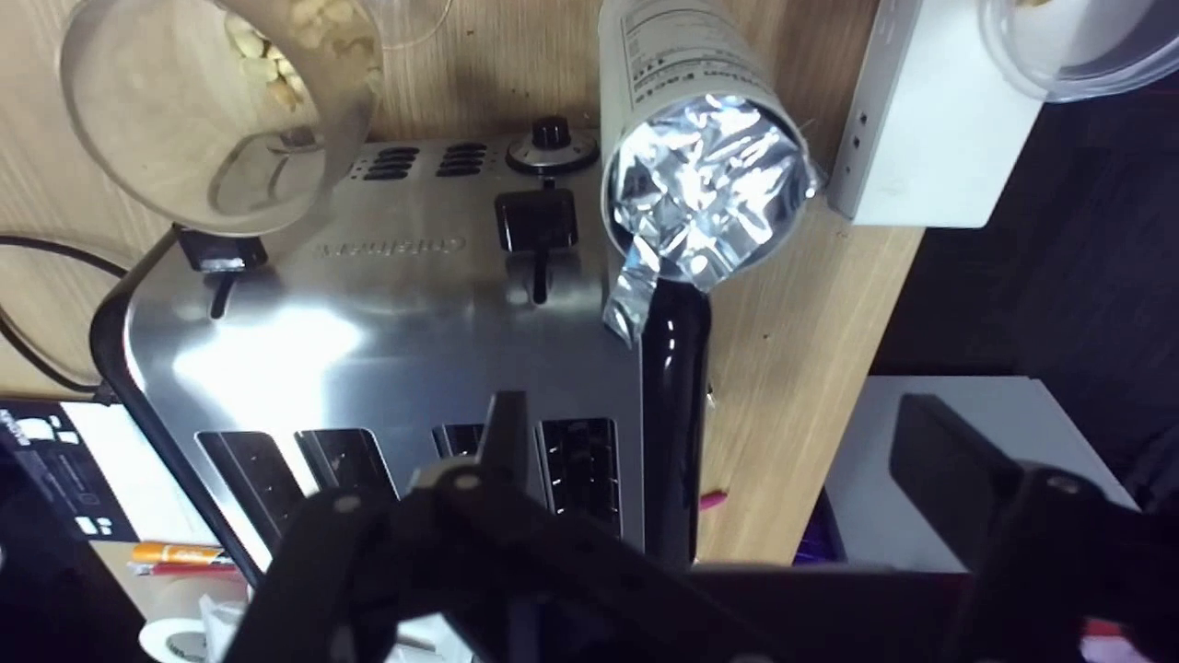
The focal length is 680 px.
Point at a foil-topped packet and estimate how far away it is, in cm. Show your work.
Pixel: (710, 178)
Edges: (635, 127), (732, 275)
Apparent size = √((732 - 635)² + (275 - 127)²) = 177 px
True size ≈ 5.9 cm
Distance = focal length · true size / apparent size = 680 · 5.9 / 177 = 22.7 cm
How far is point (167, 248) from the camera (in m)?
0.32
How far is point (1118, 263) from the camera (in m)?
1.39
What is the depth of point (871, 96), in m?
0.36
